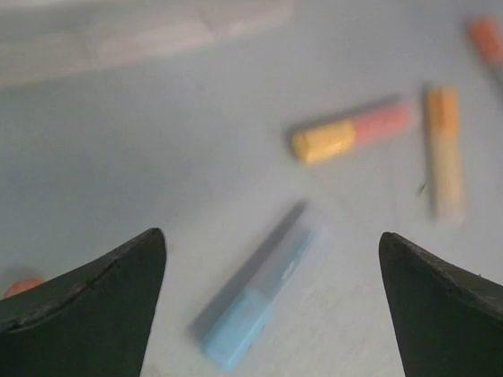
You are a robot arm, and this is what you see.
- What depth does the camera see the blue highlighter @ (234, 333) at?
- about 0.223m
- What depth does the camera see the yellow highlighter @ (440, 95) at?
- about 0.325m
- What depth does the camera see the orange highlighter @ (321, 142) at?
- about 0.274m
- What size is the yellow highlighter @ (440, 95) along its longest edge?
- about 0.113m
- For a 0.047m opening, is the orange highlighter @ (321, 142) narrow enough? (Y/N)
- Y
